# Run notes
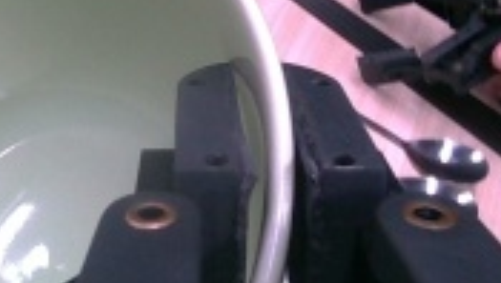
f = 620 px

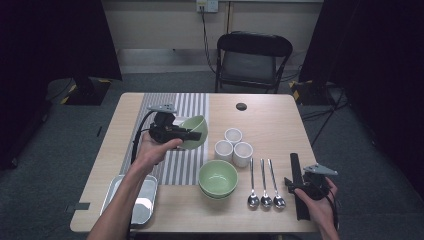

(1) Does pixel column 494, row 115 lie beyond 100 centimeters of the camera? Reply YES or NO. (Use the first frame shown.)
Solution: NO.
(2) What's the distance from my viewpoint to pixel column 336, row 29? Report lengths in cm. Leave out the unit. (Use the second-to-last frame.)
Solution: 46.7
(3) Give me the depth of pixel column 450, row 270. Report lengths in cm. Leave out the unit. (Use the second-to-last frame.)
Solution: 6.4
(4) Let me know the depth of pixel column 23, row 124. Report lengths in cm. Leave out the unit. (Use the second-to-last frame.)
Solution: 15.9
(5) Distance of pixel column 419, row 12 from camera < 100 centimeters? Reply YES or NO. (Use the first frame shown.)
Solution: YES.
